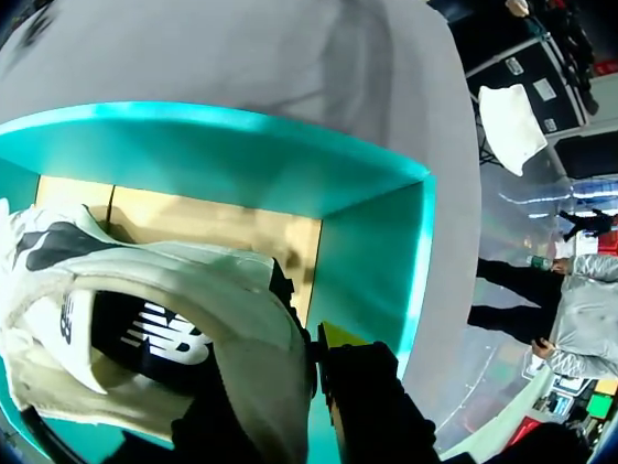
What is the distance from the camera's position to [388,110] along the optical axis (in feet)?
0.859

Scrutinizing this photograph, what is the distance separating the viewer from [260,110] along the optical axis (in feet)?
0.710

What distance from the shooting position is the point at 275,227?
0.699ft

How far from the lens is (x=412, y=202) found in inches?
4.03

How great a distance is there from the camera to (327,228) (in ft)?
0.675

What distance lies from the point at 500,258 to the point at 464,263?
1774mm

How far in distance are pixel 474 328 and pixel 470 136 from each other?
171.2 centimetres

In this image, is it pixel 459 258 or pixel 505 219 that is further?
pixel 505 219

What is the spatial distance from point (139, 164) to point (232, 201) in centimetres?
8.7

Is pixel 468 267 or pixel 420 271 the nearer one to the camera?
pixel 420 271

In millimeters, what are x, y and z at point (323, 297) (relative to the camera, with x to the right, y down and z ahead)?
(12, 55, 192)

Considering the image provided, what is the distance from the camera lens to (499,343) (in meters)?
1.565

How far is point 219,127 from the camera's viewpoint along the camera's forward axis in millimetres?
75

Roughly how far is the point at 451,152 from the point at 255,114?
333 millimetres

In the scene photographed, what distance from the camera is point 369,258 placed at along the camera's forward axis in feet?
0.436

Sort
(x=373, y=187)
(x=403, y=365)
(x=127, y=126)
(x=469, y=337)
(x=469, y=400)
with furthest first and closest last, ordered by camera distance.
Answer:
(x=469, y=400) → (x=469, y=337) → (x=373, y=187) → (x=403, y=365) → (x=127, y=126)

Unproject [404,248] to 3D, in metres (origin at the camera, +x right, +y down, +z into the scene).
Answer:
(0.045, 0.008, 0.103)

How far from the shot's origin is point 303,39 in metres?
0.231

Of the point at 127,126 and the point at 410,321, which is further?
the point at 410,321

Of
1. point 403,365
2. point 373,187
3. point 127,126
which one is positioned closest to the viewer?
point 127,126

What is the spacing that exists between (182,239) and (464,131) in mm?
440

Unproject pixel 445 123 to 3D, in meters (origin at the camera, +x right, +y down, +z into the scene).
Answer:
(0.216, -0.174, 0.296)

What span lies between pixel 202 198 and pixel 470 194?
37.5 cm
